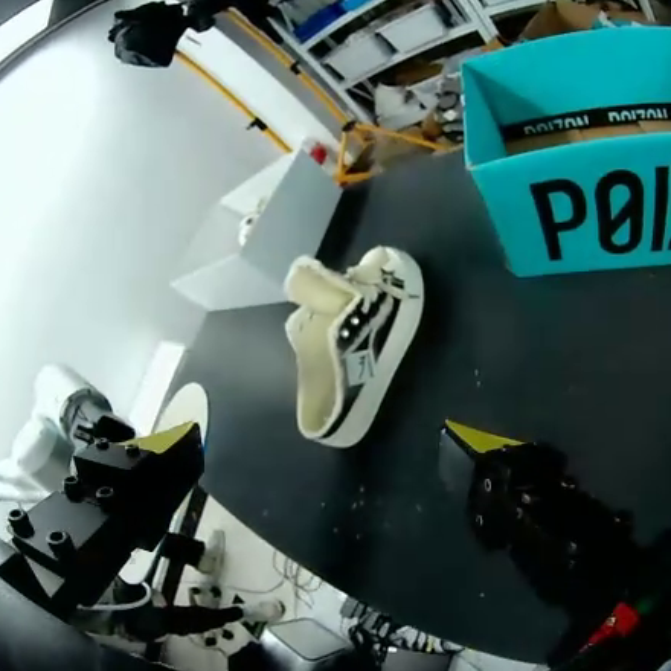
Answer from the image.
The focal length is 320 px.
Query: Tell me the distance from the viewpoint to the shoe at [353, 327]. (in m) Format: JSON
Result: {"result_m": 0.334}
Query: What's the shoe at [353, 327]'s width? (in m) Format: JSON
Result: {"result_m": 0.131}
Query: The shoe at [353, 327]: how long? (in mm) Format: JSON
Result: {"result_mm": 198}
